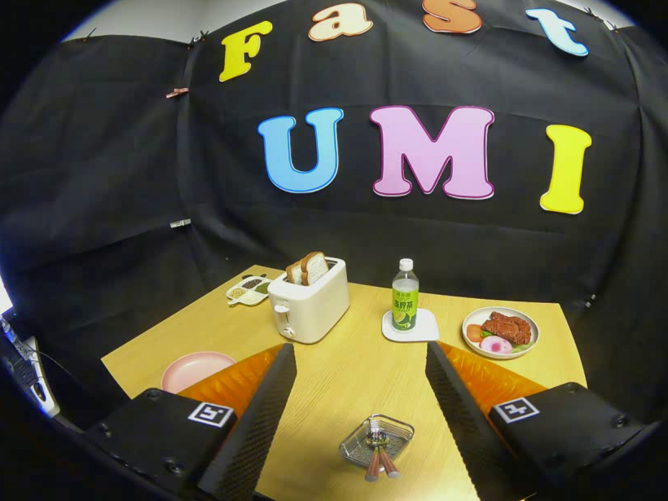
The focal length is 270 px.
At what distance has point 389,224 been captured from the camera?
2.837 feet

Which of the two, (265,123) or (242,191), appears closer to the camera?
(265,123)

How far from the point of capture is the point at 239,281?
1.063 metres

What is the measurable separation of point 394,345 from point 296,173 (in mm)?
729

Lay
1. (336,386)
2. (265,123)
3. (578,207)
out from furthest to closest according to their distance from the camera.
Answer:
(265,123)
(578,207)
(336,386)

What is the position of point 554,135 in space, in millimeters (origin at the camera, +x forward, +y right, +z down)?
(519, 647, -398)

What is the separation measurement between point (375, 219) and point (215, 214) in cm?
81.5

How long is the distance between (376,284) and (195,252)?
0.967 metres

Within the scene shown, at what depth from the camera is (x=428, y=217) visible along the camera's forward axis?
31.48 inches

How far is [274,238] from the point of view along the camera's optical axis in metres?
1.111

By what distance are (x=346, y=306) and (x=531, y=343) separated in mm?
528

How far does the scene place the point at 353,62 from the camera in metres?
0.665

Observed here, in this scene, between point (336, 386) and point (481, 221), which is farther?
point (481, 221)

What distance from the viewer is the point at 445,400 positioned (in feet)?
0.334

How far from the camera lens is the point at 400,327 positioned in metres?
0.639

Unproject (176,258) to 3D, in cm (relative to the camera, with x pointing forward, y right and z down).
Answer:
(121.3, -82.0, 5.2)

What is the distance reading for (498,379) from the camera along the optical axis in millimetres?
88
